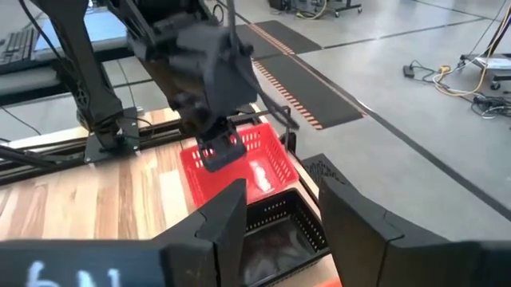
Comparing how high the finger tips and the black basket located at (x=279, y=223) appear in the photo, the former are higher.
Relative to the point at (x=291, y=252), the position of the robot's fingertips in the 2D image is higher.
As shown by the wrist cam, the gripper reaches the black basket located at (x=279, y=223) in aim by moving down.
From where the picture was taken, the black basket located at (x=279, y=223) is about 44 cm away.
